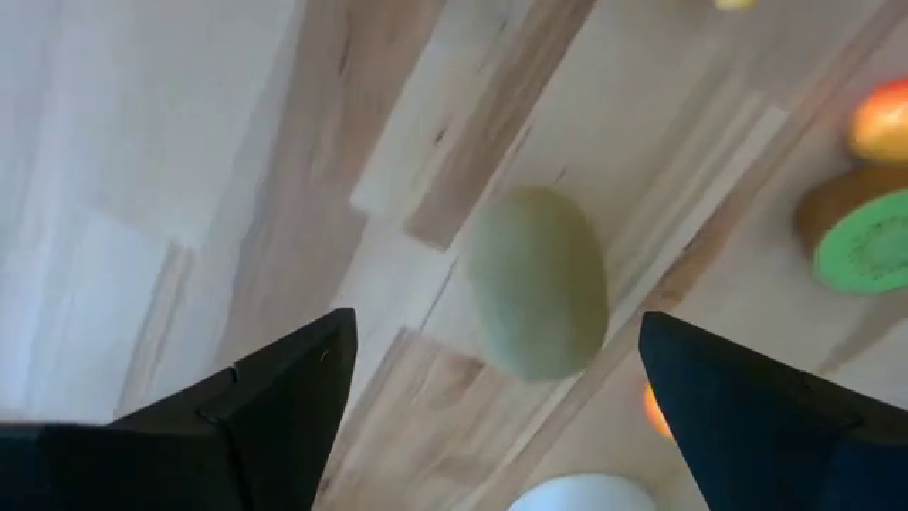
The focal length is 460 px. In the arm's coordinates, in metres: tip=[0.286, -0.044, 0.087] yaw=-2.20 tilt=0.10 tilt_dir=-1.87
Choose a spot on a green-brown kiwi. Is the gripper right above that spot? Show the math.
Green-brown kiwi: pixel (539, 284)
Going straight down, the gripper lands at: (463, 242)
Offset right in the image ≈ 0.020 m
Offset up in the image ≈ -0.002 m
Image right, in the arm's axes = (cos(yaw), sin(yaw)) = (cos(-2.20), sin(-2.20)) = (-0.589, -0.808)
Image up, in the arm's axes = (-sin(yaw), cos(yaw)) = (0.808, -0.589)
Move = offset right × image right + offset up × image up = 0.020 × (-0.589, -0.808) + (-0.002) × (0.808, -0.589) = (-0.013, -0.015) m
Target = tip + move = (0.286, -0.044) + (-0.013, -0.015) = (0.273, -0.059) m
Length of the move = √((-0.013)² + (-0.015)²) = 0.01985 m
Lined up (within 0.02 m)? 0.01985 < 0.02, so yes
